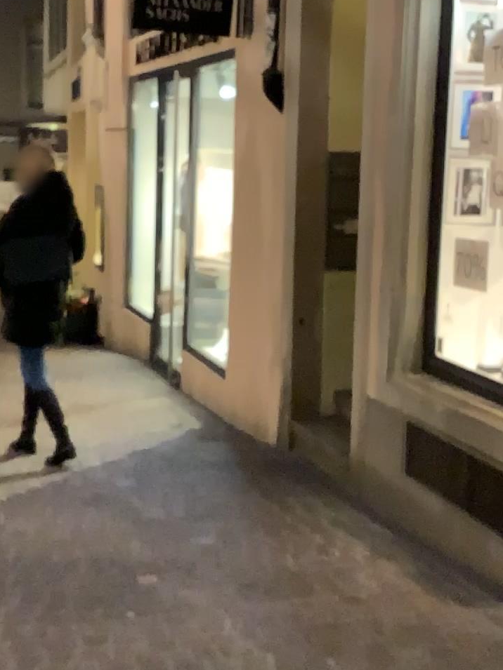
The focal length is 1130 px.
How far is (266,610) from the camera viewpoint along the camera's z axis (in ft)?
12.7

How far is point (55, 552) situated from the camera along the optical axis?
4.50 m

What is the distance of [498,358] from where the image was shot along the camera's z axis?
4751 millimetres

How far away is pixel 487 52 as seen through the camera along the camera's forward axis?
4455 mm

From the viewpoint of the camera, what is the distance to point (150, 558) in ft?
14.6
